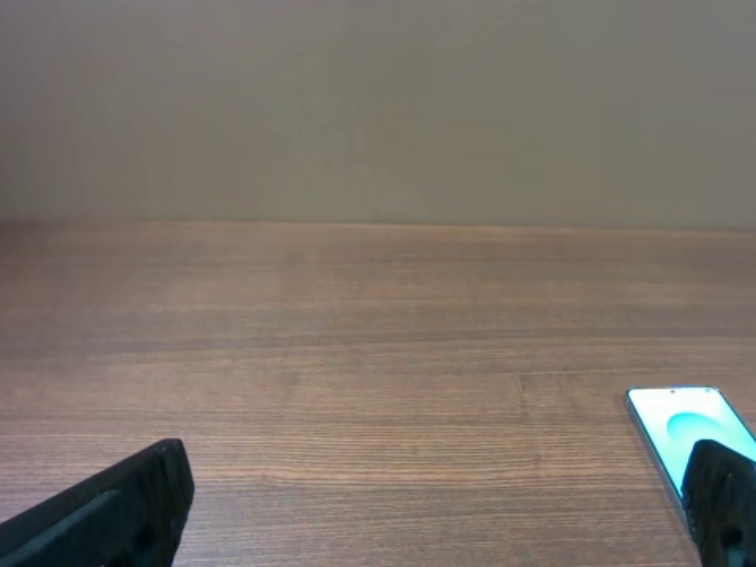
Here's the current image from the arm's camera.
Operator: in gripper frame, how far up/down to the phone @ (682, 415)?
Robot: 15.9 cm down
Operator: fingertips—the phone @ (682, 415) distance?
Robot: 30.4 cm
